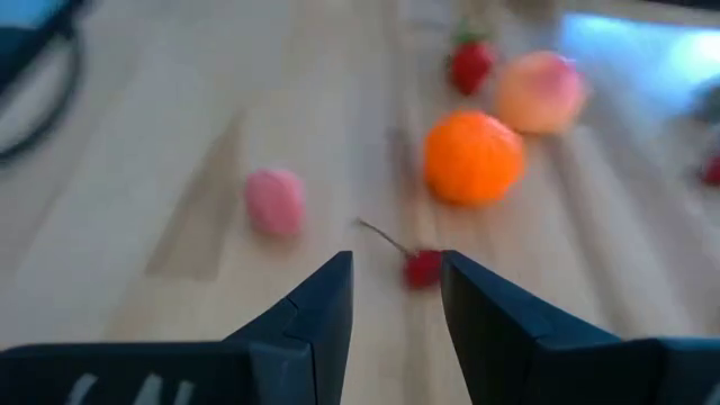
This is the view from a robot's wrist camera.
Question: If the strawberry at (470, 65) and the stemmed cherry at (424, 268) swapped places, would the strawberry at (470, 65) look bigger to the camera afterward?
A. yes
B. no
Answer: A

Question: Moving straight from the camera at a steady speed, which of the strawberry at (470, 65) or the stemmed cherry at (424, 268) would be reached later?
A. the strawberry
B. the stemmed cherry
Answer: A

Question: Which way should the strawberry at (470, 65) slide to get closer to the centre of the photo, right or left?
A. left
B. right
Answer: A

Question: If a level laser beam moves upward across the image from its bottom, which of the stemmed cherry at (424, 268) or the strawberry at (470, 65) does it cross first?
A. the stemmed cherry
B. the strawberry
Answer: A

